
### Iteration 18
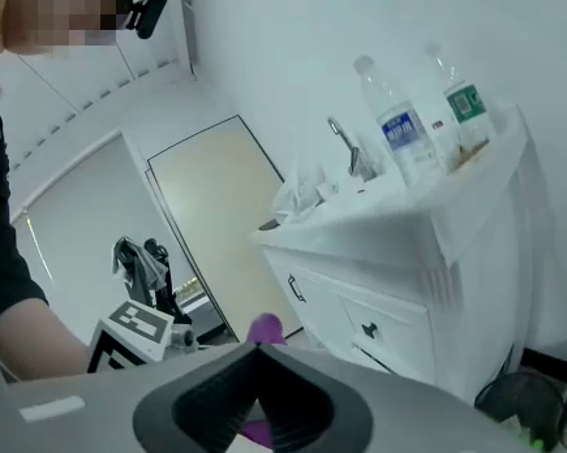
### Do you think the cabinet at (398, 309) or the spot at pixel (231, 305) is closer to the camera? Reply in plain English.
The cabinet at (398, 309) is the nearer one.

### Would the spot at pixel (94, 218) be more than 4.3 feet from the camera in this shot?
yes


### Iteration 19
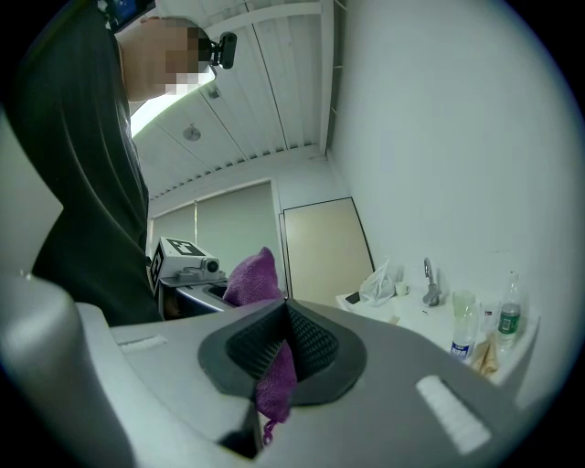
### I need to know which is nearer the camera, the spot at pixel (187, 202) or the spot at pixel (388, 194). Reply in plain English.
The nearer one is the spot at pixel (388, 194).

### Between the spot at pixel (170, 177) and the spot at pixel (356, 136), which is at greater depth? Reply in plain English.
The more distant is the spot at pixel (170, 177).

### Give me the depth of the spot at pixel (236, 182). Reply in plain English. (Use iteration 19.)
It's 8.2 feet away.

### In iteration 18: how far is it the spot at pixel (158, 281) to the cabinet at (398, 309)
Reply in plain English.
About 4.4 feet apart.

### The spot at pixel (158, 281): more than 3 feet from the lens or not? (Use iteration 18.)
yes

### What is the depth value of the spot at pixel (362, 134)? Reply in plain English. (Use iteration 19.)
The depth is 3.5 feet.

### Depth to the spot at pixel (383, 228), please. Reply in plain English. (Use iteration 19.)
It's 3.6 feet away.

